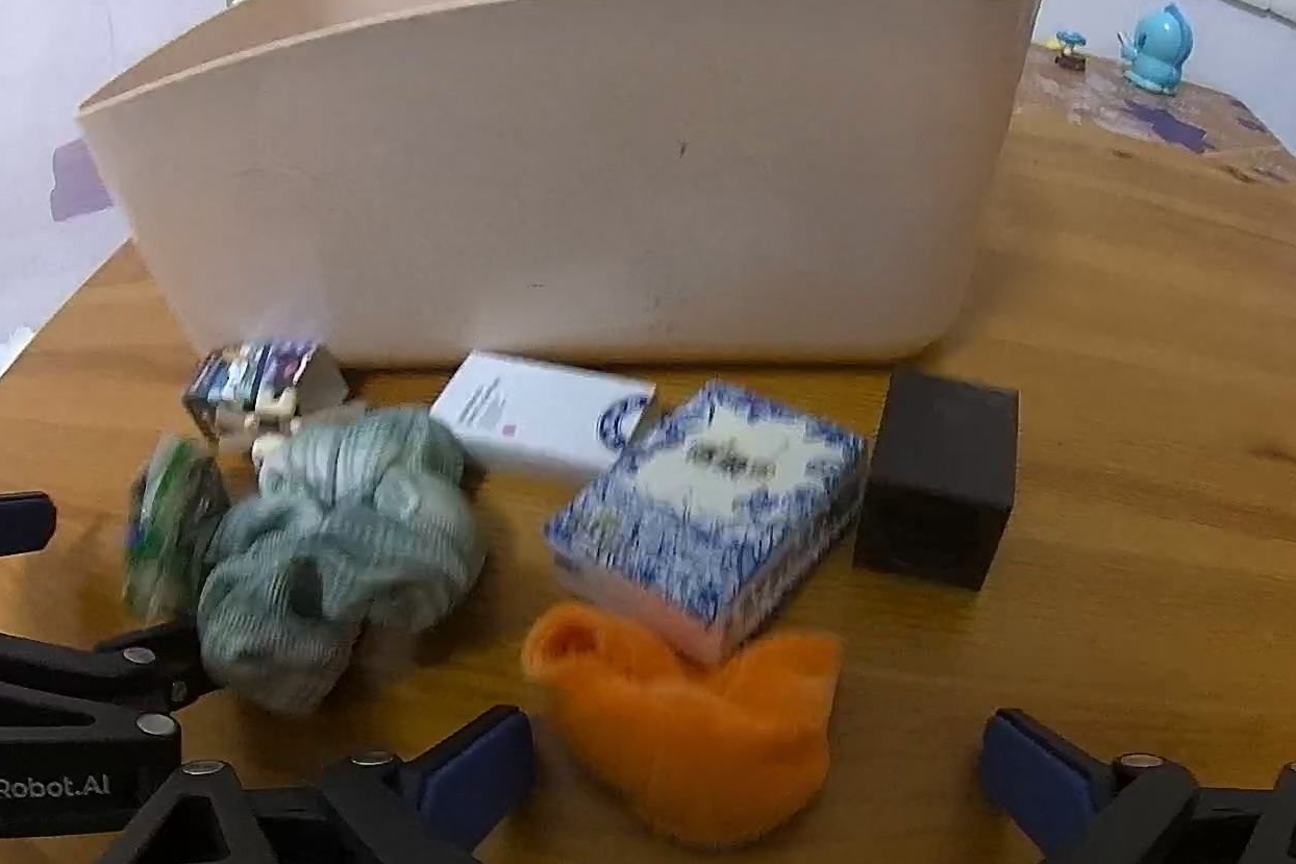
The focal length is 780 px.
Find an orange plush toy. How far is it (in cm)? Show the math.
Location: (718, 754)
Edge pixels: (552, 714), (827, 749)
Apparent span = sqrt((827 - 552)**2 + (749 - 714)**2) = 277 px
Real span ~ 5.1 cm
Depth = focal length * real span / apparent span = 780 * 5.1 / 277 = 14.4 cm
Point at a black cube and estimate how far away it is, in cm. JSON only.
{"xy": [943, 458], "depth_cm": 16.2}
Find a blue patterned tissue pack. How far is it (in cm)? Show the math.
Location: (729, 499)
Edge pixels: (635, 442), (795, 584)
Apparent span = sqrt((795 - 635)**2 + (584 - 442)**2) = 214 px
Real span ~ 4.9 cm
Depth = focal length * real span / apparent span = 780 * 4.9 / 214 = 17.9 cm
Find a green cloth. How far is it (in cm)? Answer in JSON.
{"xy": [358, 523], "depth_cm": 13.9}
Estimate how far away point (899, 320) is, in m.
0.204
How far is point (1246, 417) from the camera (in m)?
0.222
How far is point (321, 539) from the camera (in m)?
0.134
